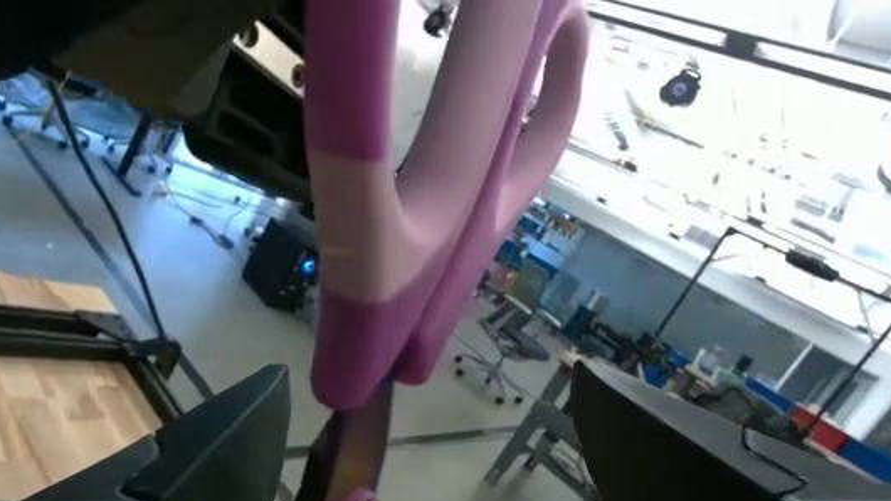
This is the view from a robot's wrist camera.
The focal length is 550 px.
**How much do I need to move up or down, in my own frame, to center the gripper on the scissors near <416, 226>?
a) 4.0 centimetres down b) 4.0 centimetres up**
b

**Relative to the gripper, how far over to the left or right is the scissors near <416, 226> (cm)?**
0.8 centimetres to the left

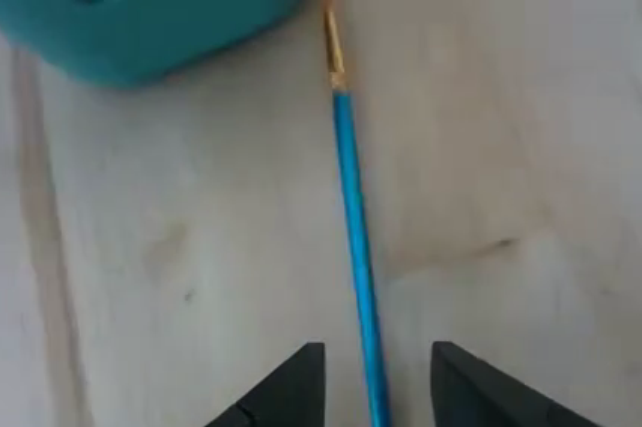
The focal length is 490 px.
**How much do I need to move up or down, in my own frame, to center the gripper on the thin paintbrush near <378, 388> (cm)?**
1.0 centimetres down

